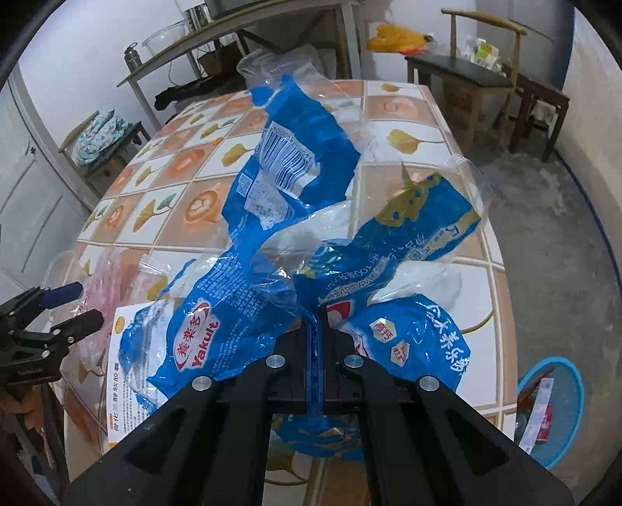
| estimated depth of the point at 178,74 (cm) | 111.1 |
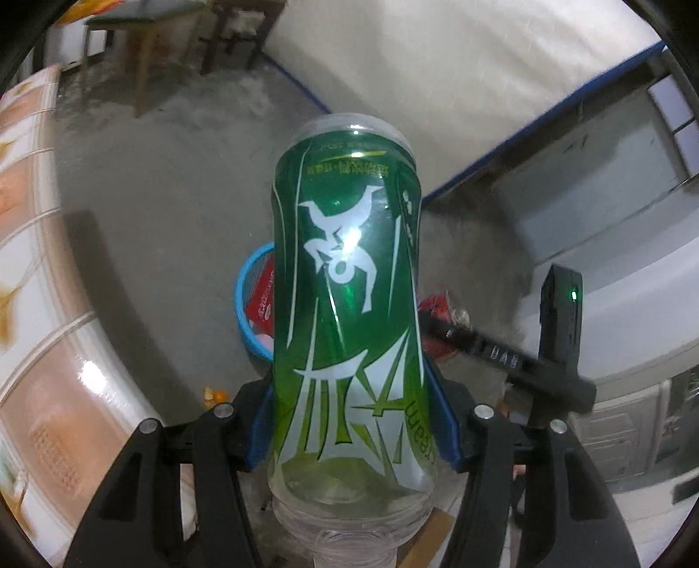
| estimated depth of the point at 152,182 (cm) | 56.0 |
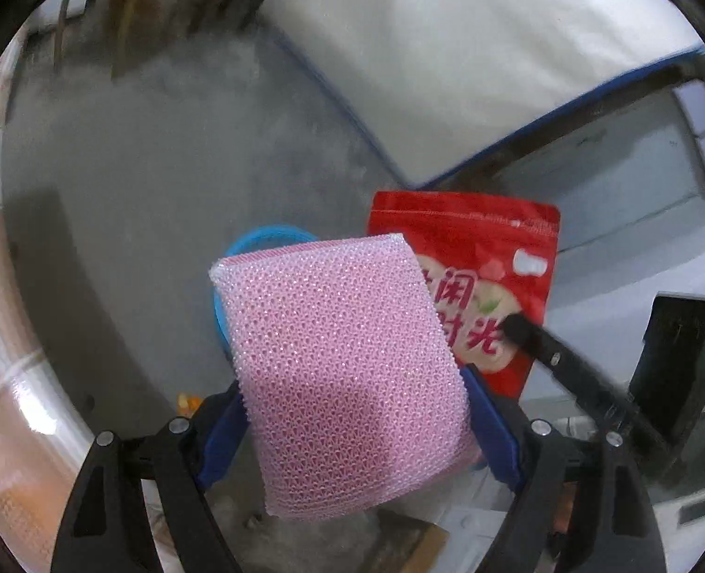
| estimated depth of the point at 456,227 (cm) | 15.7 |
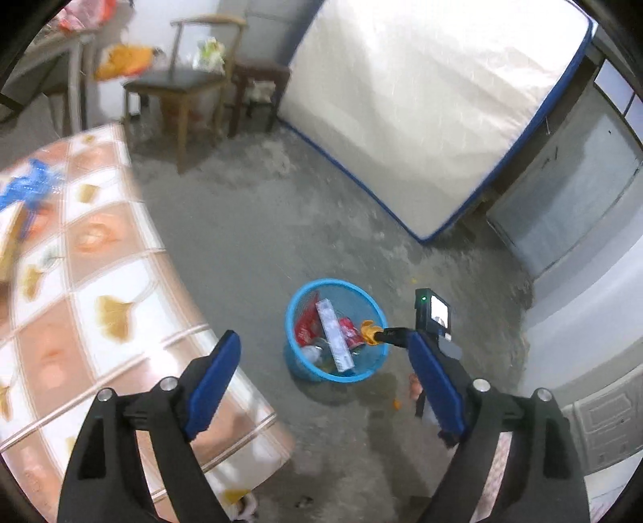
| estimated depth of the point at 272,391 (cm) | 60.6 |
